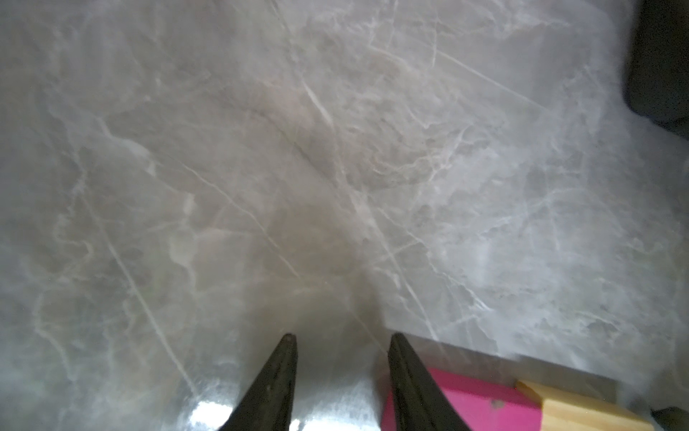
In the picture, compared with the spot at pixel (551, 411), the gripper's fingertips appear higher.
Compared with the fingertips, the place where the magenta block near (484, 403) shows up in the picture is lower.
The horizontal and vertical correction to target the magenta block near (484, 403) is 0.056 m right and 0.017 m down.
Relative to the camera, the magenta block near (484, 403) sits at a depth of 0.095 m.
